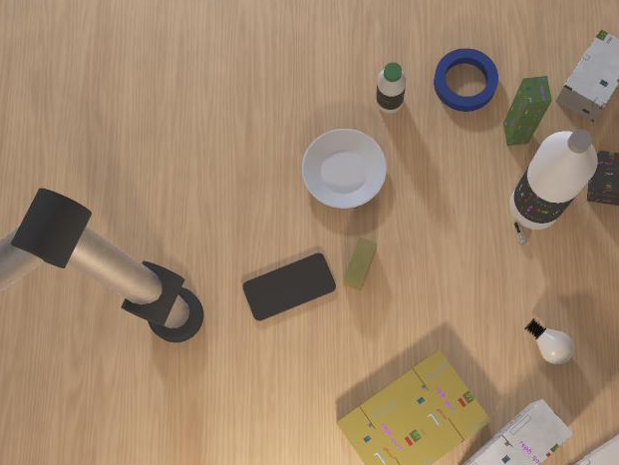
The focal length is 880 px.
camera range to the spot at pixel x=425, y=409 - 4.6 feet
the block @ x=360, y=263 range from camera - 4.8 feet
lens-to-spot at pixel x=455, y=379 distance - 4.6 feet
distance the box @ x=597, y=75 to the block @ x=360, y=263 - 1.7 feet
the book @ x=414, y=420 z distance from camera - 4.6 feet
the box @ x=597, y=75 camera distance - 4.9 feet
more remote of the spot at pixel x=420, y=455 and the spot at pixel x=474, y=3 - The spot at pixel x=474, y=3
